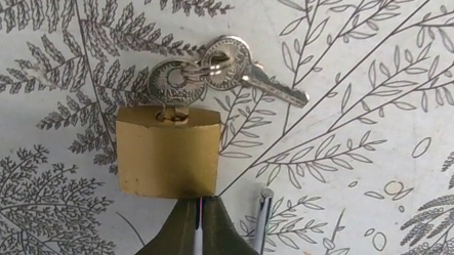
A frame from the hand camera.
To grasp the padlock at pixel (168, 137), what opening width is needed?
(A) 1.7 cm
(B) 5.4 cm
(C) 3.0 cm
C
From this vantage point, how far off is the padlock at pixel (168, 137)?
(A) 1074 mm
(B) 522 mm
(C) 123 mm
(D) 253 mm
C
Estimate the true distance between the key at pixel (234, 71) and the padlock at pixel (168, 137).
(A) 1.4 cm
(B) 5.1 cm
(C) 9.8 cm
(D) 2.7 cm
D
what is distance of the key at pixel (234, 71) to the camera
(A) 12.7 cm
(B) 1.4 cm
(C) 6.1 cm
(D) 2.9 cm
A
